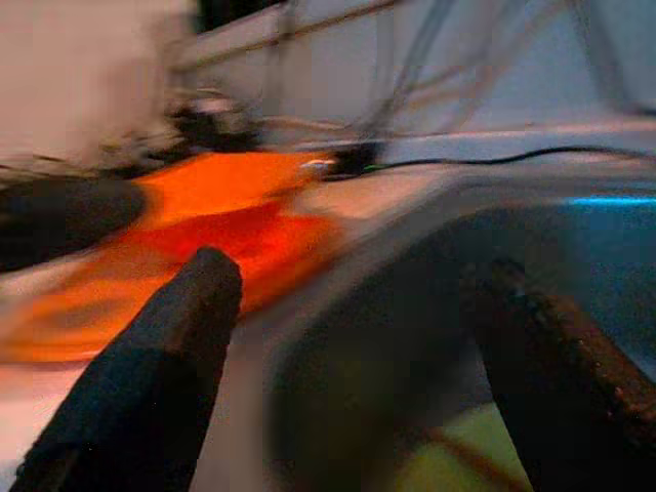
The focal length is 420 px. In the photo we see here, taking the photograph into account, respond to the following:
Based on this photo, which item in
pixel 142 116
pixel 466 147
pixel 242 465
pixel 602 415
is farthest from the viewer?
pixel 142 116

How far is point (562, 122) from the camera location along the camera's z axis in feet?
1.364

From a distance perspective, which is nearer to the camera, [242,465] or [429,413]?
[242,465]

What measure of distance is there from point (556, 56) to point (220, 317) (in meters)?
0.437

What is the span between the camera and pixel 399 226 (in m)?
0.362

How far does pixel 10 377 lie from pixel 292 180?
0.742 feet

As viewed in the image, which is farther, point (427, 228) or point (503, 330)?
point (427, 228)

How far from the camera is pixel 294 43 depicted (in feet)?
1.931

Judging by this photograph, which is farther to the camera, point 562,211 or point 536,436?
point 562,211

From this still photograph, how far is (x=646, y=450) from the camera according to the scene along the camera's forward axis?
53mm

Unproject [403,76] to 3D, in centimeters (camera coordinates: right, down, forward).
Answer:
(9.2, -20.1, 49.6)

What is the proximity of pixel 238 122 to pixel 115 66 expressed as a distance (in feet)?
0.910

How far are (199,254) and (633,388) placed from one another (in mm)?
84

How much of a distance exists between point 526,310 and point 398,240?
0.856ft

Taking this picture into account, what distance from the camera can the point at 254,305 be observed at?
0.259 m

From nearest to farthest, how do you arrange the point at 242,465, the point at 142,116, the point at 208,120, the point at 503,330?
the point at 503,330
the point at 242,465
the point at 208,120
the point at 142,116

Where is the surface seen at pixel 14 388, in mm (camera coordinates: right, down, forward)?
(-168, 79, 220)

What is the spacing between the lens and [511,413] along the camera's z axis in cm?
8.0

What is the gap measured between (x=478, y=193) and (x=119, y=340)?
15.19 inches

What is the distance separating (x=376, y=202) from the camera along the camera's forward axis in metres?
0.426

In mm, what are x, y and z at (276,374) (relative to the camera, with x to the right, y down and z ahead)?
(-28, 71, 221)

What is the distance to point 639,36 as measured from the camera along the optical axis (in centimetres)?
34.3

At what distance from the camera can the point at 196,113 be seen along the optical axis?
68.6 centimetres
